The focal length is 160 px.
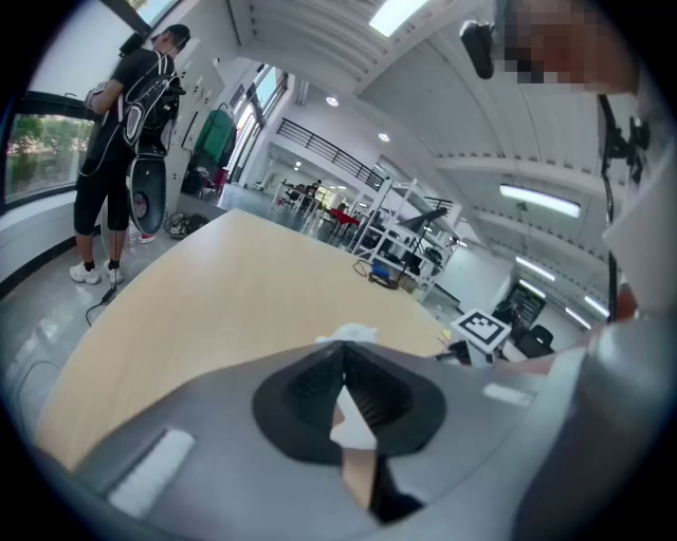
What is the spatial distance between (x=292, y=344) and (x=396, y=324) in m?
0.351

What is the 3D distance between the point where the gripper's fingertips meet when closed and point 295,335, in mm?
184

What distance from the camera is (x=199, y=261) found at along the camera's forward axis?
0.267 meters

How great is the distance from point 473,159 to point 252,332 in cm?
318.8

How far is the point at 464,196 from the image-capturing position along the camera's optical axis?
3003 millimetres

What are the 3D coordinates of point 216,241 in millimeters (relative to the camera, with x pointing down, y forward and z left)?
(-65, 364, 336)

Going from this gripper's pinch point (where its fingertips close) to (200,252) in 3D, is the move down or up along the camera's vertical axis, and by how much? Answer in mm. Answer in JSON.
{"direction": "up", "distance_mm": 84}

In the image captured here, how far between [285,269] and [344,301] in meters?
0.195

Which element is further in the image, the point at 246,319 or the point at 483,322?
the point at 246,319

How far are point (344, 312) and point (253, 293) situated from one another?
0.741 ft

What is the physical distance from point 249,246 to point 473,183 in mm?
3783

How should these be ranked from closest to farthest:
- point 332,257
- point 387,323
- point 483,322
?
point 483,322
point 387,323
point 332,257

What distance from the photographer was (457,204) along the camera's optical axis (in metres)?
3.215

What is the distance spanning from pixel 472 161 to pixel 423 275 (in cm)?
243.8

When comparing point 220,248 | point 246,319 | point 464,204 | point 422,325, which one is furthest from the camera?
point 464,204

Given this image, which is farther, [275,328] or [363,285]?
[363,285]

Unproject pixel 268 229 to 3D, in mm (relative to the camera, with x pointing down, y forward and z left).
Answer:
(-161, 672, 327)

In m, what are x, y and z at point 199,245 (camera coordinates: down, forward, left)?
(-0.047, 0.306, 0.338)

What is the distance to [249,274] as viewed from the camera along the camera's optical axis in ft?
1.094

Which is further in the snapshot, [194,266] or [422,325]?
[422,325]

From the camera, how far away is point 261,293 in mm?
304

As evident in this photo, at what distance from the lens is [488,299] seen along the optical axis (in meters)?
4.342

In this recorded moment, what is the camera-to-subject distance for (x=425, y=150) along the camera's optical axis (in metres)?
2.318

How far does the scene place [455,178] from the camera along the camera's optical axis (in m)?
2.624

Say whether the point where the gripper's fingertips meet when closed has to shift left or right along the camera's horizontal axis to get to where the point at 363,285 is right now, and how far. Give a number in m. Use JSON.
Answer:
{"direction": "right", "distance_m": 0.084}

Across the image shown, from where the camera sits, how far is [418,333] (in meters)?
0.487

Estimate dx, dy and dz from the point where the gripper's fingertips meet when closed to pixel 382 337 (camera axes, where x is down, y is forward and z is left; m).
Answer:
(0.132, 0.270, -0.098)
